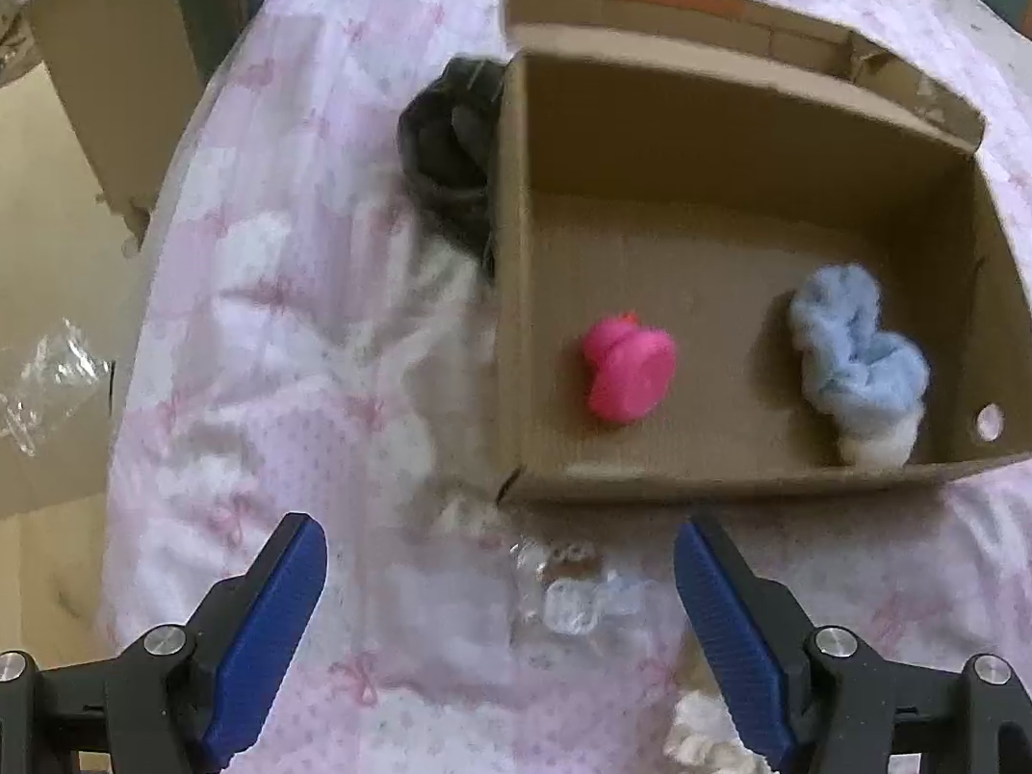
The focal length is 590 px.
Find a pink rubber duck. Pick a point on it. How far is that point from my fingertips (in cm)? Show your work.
Where the fingertips would meet: pixel (499, 516), depth ≈ 13.1 cm
Pink rubber duck: pixel (628, 369), depth ≈ 25.7 cm
Ahead = object depth - fingertip depth = 25.7 - 13.1 = 12.6 cm
Right of the fingertips ≈ 5.6 cm
Down from the fingertips ≈ -3.2 cm
Total distance = √(ahead² + right² + down²) = √(12.6² + 5.6² + (-3.2)²) = 14.2 cm
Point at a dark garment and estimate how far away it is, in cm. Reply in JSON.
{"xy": [452, 150], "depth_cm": 33.6}
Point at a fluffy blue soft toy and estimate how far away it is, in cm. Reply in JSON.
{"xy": [856, 369], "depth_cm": 27.3}
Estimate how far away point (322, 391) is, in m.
0.276
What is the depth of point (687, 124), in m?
0.270
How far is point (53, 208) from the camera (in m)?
1.034
